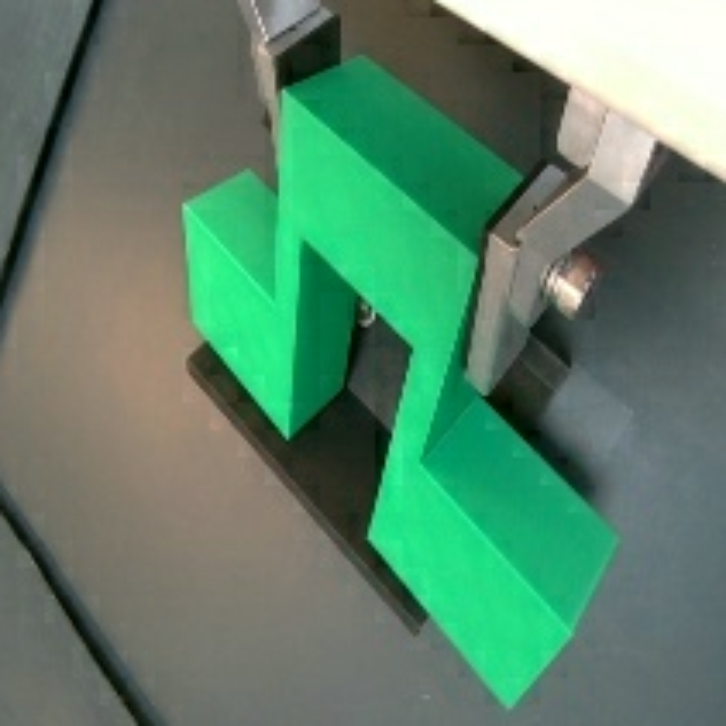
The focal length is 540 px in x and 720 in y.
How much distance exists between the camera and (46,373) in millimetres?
301

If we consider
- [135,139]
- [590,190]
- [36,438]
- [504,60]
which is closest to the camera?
[590,190]

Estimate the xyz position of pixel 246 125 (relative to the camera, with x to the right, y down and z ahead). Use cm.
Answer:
(-5.4, -8.2, 24.7)

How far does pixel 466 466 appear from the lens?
155 mm

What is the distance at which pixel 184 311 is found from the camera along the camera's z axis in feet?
0.865

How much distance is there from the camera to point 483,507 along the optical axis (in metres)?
0.148

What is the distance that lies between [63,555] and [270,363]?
0.623 feet

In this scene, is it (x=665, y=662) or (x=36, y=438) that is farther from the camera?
(x=36, y=438)

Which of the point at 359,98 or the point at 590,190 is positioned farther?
the point at 359,98

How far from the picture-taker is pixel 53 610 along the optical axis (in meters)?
0.291

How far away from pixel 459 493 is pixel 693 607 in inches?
3.99

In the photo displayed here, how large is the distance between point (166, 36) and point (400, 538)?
0.215 metres

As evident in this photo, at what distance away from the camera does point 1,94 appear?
0.276m

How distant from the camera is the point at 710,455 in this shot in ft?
0.594

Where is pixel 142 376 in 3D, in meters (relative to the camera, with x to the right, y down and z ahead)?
(-0.113, 0.005, 0.274)

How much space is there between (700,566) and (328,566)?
0.143 meters

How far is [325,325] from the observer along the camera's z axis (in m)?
0.187

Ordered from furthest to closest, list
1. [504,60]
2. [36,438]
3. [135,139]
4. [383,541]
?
[36,438] > [135,139] > [504,60] > [383,541]

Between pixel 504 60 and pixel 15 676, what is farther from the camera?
pixel 15 676

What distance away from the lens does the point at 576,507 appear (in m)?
0.152

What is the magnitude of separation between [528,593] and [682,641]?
0.291ft

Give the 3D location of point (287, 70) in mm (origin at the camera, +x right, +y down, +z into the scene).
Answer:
(-20, -58, 141)

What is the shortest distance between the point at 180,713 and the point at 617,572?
215 millimetres
